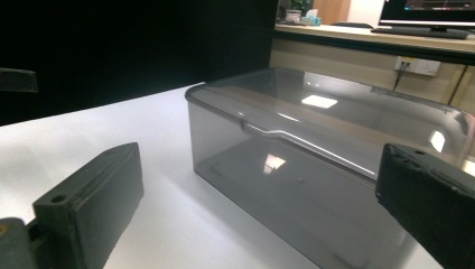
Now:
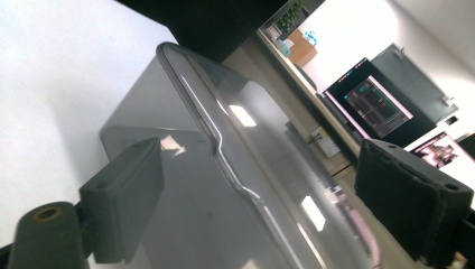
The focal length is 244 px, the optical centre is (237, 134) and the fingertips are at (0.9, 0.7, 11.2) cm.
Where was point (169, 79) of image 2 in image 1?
[203, 108]
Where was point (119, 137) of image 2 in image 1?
[207, 166]
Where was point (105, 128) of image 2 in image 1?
[195, 165]
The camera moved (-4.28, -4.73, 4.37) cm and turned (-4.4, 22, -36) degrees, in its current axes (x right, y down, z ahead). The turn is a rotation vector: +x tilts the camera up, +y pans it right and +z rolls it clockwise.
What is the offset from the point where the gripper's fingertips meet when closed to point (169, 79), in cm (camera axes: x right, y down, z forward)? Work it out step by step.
Match in image 1: (203, 108)
Lens distortion: small
Corrected for the turn = (203, 108) rotated by (4.4, -22, 36) degrees = (135, 37)
Parallax in y = 37 - 79 = -42 px
Pixels from centre = 37 - 134 = -97 px
Depth = (focal length * move down - pixels from centre * move ahead) / parallax = (244 * (-4.73) - (-97) * 4.37) / (-42) = (-1154.12 - (-423.89)) / (-42) = -730.23 / (-42) = 17.4 cm
Right of the camera = (x - centre x) * depth / focal length = (169 - 237) * 17.4 / 244 = -4.8 cm
Down from the camera = (y - centre y) * depth / focal length = (79 - 134) * 17.4 / 244 = -3.9 cm
From the fingertips = (right, down, depth) - fingertips = (-4.8, -3.9, 17.4) - (0.9, 0.7, 11.2) = (-5.7, -4.6, 6.2) cm
Is that point where the fingertips would close? no
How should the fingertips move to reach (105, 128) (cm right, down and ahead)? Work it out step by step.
Match in image 1: (195, 165)
Lens distortion: small
Corrected for the turn = (195, 165) rotated by (4.4, -22, 36) degrees = (86, 83)
Parallax in y = 83 - 128 = -45 px
Pixels from centre = 83 - 134 = -51 px
Depth = (focal length * move down - pixels from centre * move ahead) / parallax = (244 * (-4.73) - (-51) * 4.37) / (-45) = (-1154.12 - (-222.87)) / (-45) = -931.25 / (-45) = 20.7 cm
Right of the camera = (x - centre x) * depth / focal length = (105 - 237) * 20.7 / 244 = -11.2 cm
Down from the camera = (y - centre y) * depth / focal length = (128 - 134) * 20.7 / 244 = -0.5 cm
From the fingertips = (right, down, depth) - fingertips = (-11.2, -0.5, 20.7) - (0.9, 0.7, 11.2) = (-12.1, -1.2, 9.5) cm
Is that point where the fingertips would close? no
